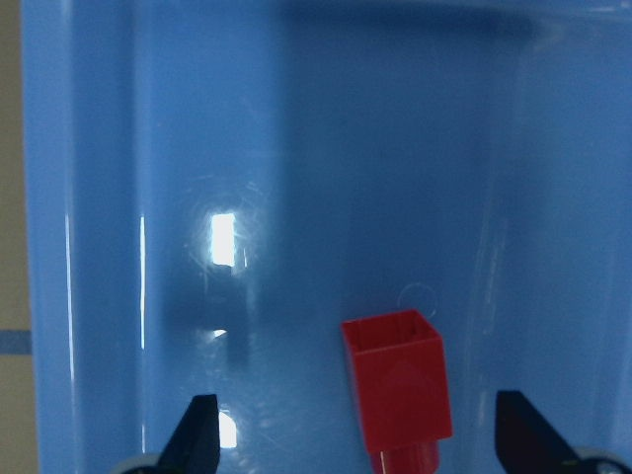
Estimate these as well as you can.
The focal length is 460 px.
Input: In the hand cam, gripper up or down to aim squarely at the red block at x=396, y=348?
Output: up
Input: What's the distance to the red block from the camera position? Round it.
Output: approximately 15 cm
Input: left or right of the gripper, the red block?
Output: right
